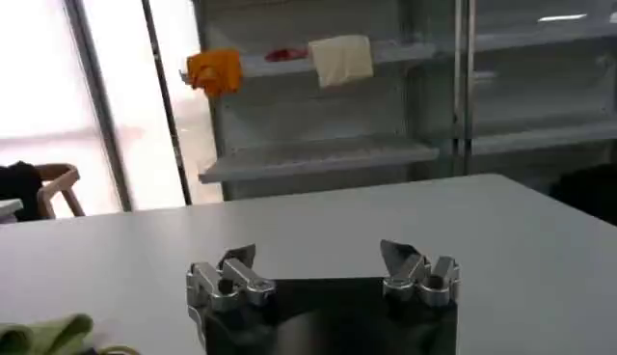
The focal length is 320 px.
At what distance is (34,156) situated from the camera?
1.84 metres

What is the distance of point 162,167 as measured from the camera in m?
1.81

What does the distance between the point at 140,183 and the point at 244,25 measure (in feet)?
3.54

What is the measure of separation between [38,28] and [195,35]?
2.780ft

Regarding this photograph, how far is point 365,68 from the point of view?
109.5cm

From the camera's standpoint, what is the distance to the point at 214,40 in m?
1.45

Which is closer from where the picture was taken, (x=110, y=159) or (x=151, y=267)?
(x=151, y=267)

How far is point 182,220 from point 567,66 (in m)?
1.73

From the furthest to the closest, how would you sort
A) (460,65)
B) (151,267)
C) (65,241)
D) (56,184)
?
(56,184)
(460,65)
(65,241)
(151,267)

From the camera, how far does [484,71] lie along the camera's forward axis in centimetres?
142.7

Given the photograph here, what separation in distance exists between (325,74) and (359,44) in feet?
0.49

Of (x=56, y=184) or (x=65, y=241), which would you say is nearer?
(x=65, y=241)

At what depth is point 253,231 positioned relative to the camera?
1.669ft

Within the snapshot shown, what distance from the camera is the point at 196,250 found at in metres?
0.46

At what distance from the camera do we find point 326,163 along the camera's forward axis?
1.18 meters

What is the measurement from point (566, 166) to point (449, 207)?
1.44m

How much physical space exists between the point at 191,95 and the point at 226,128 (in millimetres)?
341

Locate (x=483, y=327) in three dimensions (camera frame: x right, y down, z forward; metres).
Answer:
(0.145, 0.121, 0.267)

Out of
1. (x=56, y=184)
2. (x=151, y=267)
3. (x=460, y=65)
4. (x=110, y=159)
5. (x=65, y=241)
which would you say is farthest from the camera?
(x=110, y=159)

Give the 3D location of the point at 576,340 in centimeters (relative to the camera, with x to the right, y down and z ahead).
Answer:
(20.4, 12.1, 24.5)

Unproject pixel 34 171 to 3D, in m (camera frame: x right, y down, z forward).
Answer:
(-1.433, -0.064, 1.626)

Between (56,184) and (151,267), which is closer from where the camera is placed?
(151,267)

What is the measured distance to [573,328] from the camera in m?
0.26
